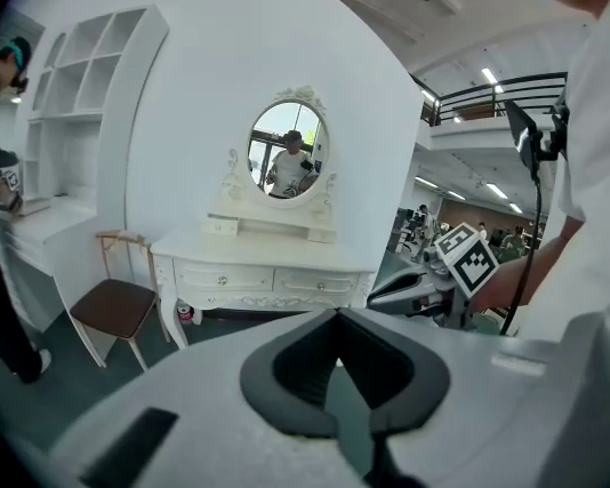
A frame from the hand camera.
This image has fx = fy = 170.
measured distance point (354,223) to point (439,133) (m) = 4.03
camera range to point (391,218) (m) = 1.36
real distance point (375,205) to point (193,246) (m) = 1.22
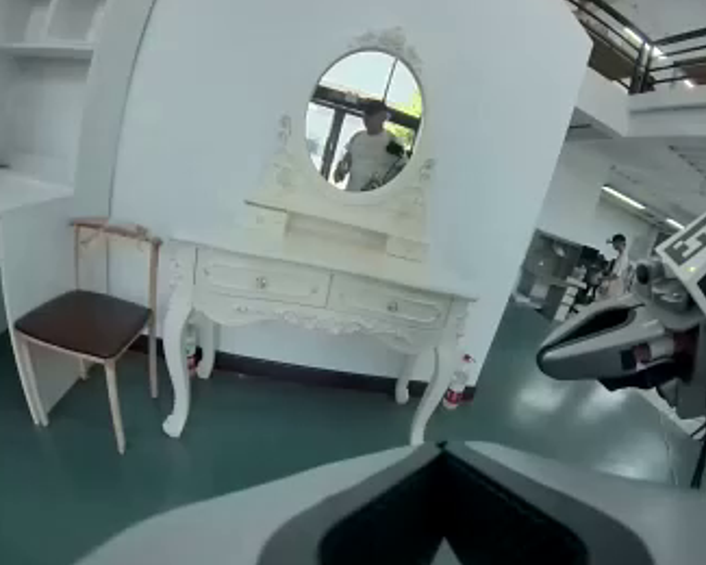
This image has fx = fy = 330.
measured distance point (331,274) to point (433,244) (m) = 0.67
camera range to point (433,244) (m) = 1.54
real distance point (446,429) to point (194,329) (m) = 1.33
